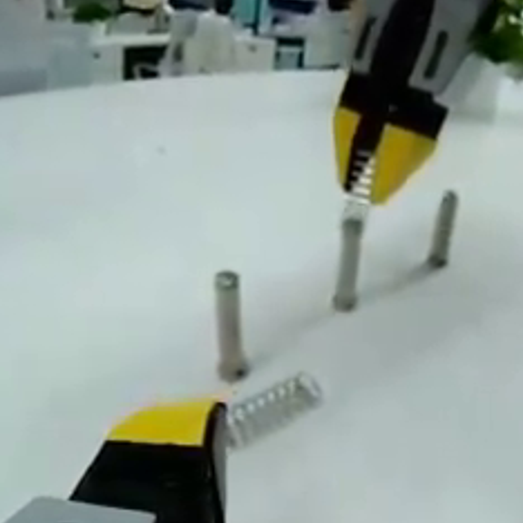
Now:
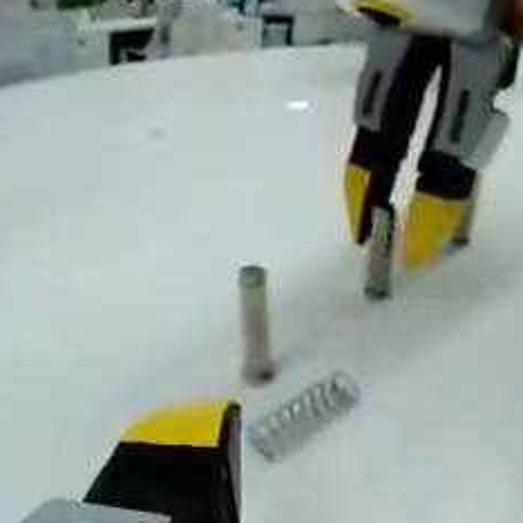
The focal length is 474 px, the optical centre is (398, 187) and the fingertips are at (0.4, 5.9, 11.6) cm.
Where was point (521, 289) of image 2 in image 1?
[493, 306]
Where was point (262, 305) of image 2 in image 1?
[235, 306]
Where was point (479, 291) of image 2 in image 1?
[450, 306]
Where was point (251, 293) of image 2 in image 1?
[226, 296]
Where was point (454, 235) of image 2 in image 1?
[431, 254]
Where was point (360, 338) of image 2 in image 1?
[330, 343]
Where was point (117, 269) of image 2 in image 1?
[113, 273]
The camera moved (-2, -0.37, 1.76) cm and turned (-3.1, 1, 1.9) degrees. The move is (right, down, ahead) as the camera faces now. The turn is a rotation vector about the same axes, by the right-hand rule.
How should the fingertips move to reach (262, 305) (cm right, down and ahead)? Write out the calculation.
Same point in image 1: (235, 306)
Lens distortion: too large to triangulate
Depth by eye ≈ 18.4 cm
Right of the camera ≈ -5.6 cm
Down from the camera ≈ 4.8 cm
Offset = (right, down, depth) - fingertips = (-5.6, 4.8, 18.4) - (0.4, 5.9, 11.6) = (-6.0, -1.1, 6.8) cm
Between the fingers? no
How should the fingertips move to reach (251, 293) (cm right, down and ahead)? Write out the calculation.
Same point in image 1: (226, 296)
Lens distortion: too large to triangulate
Depth by eye ≈ 17.9 cm
Right of the camera ≈ -5.9 cm
Down from the camera ≈ 4.2 cm
Offset = (right, down, depth) - fingertips = (-5.9, 4.2, 17.9) - (0.4, 5.9, 11.6) = (-6.3, -1.7, 6.3) cm
Between the fingers? no
